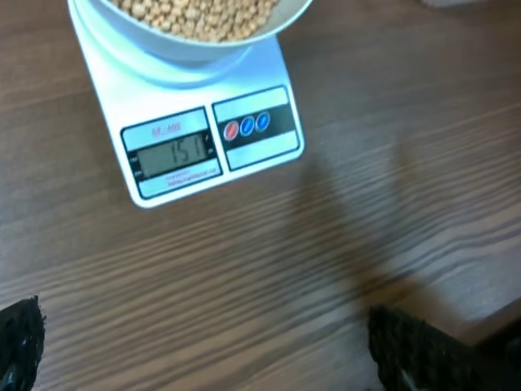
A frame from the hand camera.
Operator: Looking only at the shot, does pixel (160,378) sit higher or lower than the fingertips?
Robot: Lower
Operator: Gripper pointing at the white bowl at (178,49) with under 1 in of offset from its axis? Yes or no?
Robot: No
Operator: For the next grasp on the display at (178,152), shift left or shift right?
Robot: left
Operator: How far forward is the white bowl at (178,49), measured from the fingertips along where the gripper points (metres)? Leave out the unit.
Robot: 0.145
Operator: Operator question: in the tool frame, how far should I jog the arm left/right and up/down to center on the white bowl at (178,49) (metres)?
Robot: left 0.021 / up 0.059
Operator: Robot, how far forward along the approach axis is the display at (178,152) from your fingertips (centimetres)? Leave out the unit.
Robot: 18.7
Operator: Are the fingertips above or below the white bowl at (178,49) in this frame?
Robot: Below
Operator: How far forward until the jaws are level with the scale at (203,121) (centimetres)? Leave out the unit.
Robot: 20.2
